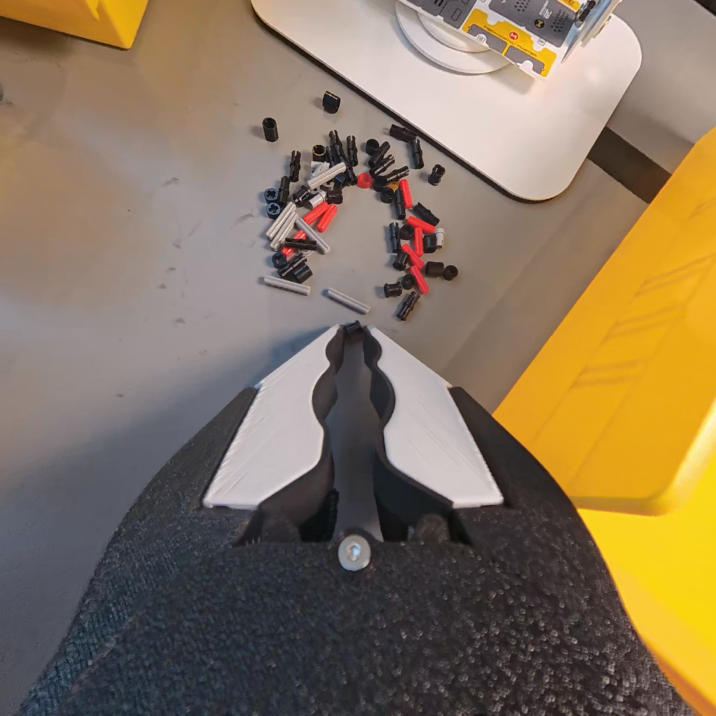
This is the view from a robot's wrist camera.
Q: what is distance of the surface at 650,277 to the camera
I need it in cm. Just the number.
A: 11.6
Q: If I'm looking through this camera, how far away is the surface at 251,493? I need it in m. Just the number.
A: 0.065
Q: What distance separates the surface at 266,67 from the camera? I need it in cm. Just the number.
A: 17.6
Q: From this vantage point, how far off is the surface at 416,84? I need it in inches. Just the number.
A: 7.1
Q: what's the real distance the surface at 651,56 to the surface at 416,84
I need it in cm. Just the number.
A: 17.9
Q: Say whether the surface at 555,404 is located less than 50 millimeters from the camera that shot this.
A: no
